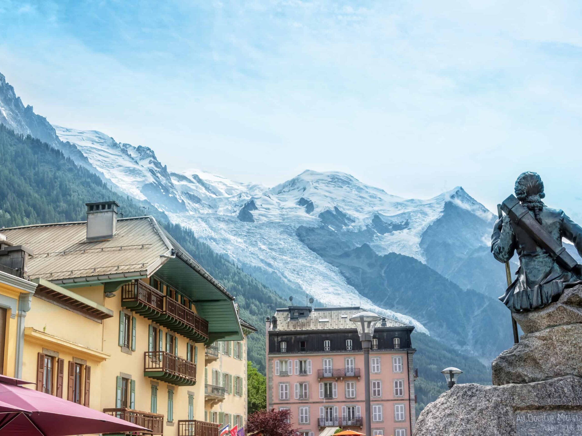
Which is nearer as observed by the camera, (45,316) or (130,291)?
(45,316)

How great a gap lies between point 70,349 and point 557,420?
1982cm

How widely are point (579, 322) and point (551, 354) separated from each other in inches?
26.8

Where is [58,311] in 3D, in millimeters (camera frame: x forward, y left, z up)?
(27883, 7885, -3160)

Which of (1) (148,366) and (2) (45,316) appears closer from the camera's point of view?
(2) (45,316)

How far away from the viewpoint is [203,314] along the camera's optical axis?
150 ft

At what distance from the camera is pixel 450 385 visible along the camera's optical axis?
38.8 meters

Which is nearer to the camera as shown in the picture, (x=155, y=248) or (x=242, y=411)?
(x=155, y=248)

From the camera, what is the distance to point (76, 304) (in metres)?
29.2

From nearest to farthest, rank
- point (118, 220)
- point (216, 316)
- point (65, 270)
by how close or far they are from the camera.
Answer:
point (65, 270), point (118, 220), point (216, 316)

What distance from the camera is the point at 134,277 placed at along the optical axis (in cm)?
3170

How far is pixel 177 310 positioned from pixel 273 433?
31997mm

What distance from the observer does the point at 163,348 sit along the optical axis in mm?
39581

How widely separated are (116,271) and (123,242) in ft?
15.6

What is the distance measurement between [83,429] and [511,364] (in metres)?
9.20

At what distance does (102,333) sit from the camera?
31.8 meters

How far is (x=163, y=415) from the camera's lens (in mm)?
36324

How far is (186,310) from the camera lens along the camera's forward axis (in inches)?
1612

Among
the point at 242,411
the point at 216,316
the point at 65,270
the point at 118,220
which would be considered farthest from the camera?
the point at 242,411

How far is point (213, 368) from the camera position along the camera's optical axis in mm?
61234

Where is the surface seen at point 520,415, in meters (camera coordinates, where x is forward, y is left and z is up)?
(12.48, -3.50, -3.02)

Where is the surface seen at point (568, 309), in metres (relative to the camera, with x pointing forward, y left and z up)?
(12.85, -4.38, -1.45)

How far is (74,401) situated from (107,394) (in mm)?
3287
